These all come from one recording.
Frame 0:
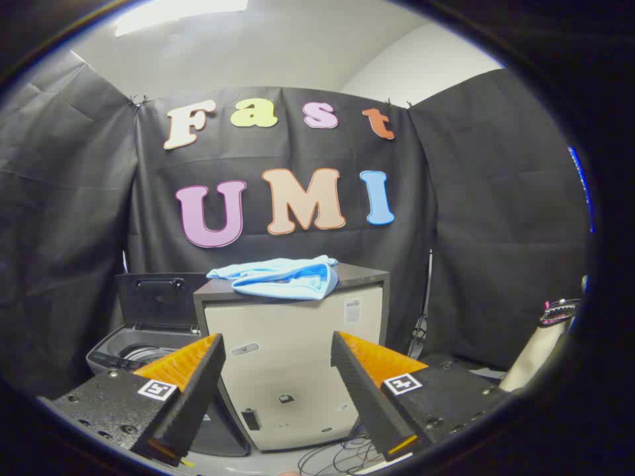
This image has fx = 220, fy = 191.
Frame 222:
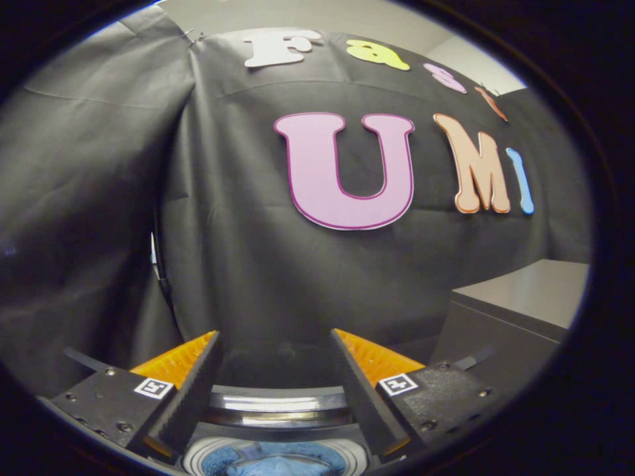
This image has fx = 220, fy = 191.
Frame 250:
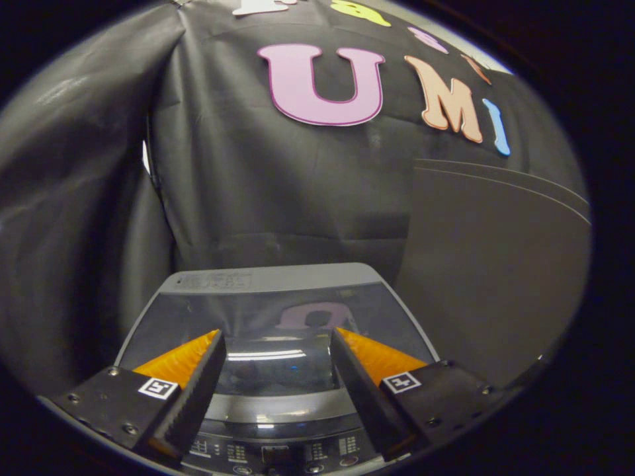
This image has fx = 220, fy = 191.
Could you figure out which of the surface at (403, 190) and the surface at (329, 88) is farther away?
surface at (403, 190)
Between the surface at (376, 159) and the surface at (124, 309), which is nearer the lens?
surface at (124, 309)
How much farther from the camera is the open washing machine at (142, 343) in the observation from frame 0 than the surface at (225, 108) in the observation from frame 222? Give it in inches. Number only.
2.8
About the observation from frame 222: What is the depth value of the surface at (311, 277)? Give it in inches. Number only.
15.1
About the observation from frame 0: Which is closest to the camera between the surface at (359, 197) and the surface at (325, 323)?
surface at (325, 323)
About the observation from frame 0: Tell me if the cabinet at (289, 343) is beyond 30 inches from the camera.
No.
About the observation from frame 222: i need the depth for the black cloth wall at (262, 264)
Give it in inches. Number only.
14.8
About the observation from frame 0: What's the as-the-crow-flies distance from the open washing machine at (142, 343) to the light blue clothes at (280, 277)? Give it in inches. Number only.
21.9
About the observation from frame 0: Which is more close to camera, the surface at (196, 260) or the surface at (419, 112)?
surface at (196, 260)
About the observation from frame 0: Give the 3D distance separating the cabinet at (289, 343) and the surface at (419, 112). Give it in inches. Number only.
58.4
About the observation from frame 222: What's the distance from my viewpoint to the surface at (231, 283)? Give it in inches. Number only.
14.4
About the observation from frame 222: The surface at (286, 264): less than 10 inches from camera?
No.
